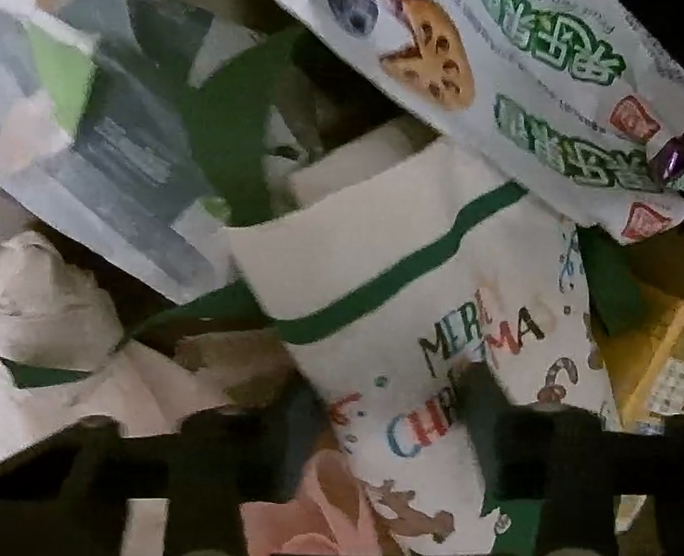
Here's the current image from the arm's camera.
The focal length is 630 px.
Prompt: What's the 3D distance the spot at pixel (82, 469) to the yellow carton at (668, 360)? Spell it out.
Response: Twenty centimetres.

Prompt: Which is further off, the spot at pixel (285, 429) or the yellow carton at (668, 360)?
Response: The yellow carton at (668, 360).

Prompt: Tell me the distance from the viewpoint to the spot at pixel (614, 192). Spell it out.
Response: Seventeen centimetres.

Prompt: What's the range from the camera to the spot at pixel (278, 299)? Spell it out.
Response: Thirteen centimetres.

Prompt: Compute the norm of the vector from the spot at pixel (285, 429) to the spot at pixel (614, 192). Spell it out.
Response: Twelve centimetres.

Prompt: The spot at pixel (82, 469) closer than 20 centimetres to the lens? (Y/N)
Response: Y.

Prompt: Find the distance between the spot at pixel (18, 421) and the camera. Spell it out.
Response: Twenty centimetres.

